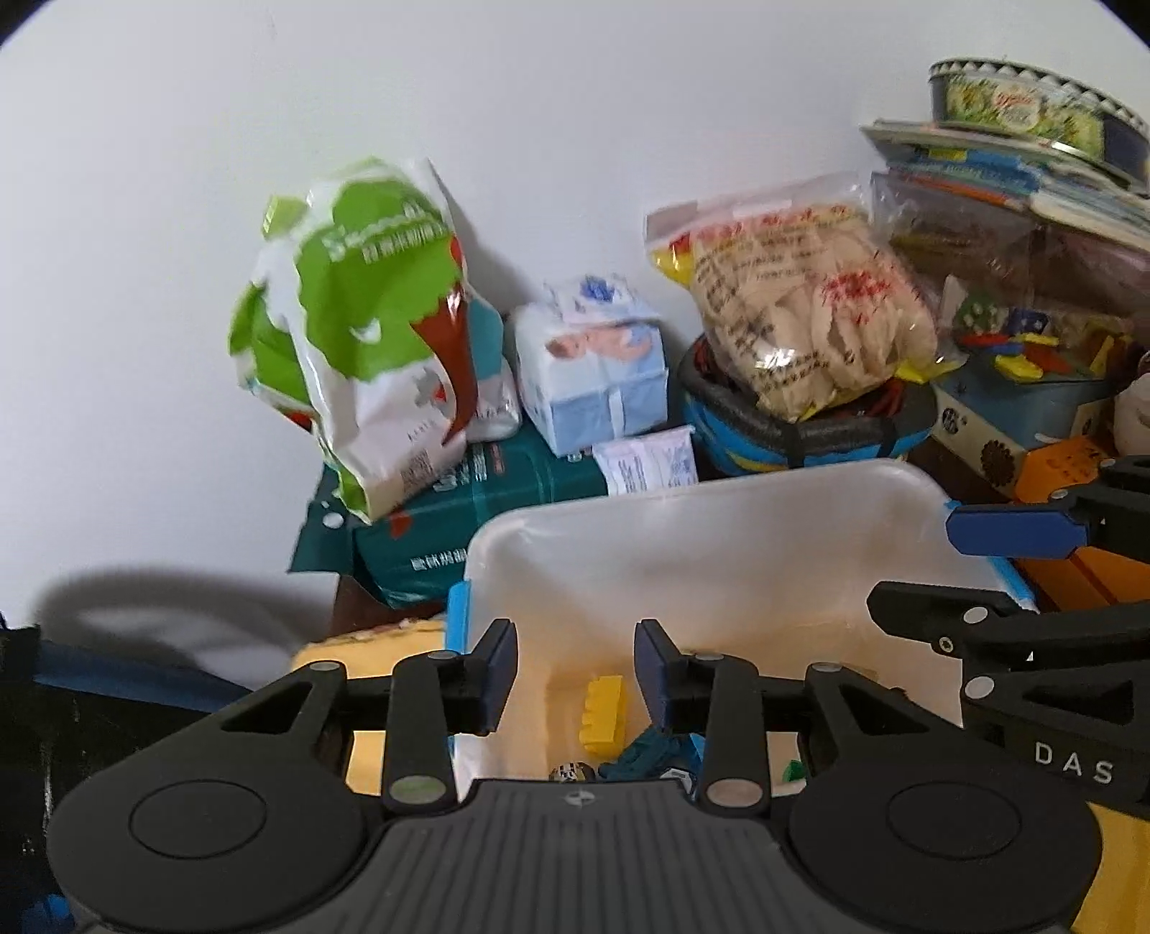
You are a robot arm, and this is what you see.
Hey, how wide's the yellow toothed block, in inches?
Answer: Approximately 1.1 in.
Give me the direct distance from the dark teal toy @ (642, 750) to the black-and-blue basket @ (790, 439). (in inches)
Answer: approx 10.5 in
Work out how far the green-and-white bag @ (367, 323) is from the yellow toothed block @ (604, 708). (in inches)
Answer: About 12.2 in, straight-line.
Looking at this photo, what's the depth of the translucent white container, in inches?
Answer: Roughly 11.6 in from the viewpoint.
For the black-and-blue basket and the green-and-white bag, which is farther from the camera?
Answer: I think the black-and-blue basket.
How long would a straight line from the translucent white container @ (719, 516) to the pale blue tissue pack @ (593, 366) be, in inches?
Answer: That's roughly 6.3 in.
